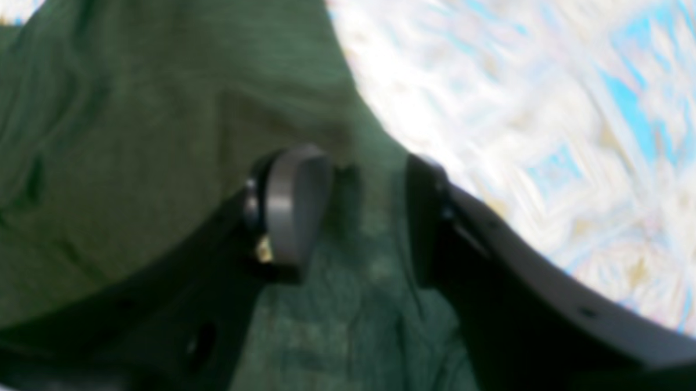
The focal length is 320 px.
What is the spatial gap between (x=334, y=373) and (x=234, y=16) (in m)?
0.200

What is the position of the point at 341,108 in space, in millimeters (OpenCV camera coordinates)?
(-3, -44, 158)

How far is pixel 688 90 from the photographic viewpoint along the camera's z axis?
17.1 cm

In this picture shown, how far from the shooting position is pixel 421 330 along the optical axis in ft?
0.614

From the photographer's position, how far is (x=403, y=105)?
17.5 centimetres

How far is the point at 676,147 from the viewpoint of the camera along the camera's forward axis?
0.574ft

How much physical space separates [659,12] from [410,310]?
217mm

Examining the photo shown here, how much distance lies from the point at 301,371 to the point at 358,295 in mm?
56

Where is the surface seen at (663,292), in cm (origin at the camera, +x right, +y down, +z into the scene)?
(18.9, 5.8, 18.5)

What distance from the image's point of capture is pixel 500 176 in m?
0.178

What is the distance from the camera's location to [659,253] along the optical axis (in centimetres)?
18.2

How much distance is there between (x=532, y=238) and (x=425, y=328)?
0.081 m

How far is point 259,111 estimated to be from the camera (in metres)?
0.155

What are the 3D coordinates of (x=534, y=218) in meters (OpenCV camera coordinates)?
(0.107, 0.013, 0.181)

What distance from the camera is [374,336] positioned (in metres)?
0.188

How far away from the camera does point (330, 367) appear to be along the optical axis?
18.8 centimetres

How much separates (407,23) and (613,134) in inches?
5.17

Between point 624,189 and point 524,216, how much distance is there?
6.0 centimetres
